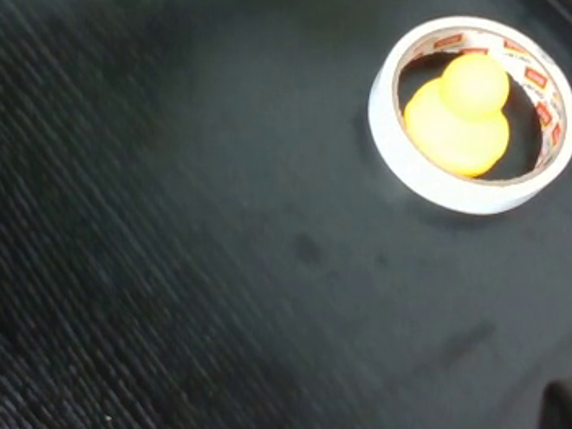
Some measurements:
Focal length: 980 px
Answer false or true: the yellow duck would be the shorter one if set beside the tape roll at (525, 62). true
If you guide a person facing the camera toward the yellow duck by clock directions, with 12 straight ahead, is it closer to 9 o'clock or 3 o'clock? 9 o'clock
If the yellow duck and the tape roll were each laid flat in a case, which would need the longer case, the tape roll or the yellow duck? the tape roll
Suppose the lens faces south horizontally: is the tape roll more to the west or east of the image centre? west
